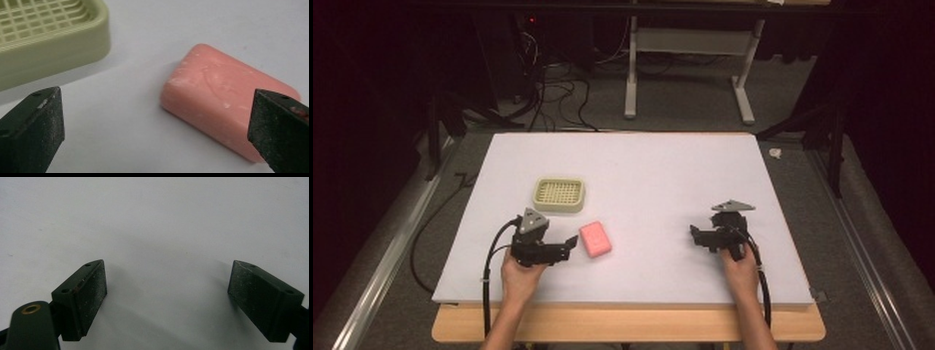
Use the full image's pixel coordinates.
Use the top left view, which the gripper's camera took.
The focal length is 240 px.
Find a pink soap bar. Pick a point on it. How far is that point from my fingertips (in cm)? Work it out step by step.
Where the fingertips would meet: pixel (153, 103), depth ≈ 11.4 cm
Pink soap bar: pixel (218, 89), depth ≈ 14.3 cm
Ahead = object depth − fingertip depth = 14.3 − 11.4 = 2.9 cm
Right of the fingertips ≈ 4.2 cm
Down from the fingertips ≈ -0.6 cm
Total distance = √(ahead² + right² + down²) = √(2.9² + 4.2² + (-0.6)²) = 5.1 cm
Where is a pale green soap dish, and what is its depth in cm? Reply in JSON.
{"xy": [9, 65], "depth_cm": 15.2}
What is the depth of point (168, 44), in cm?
20.4
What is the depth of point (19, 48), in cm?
14.7
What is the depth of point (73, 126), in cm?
15.3
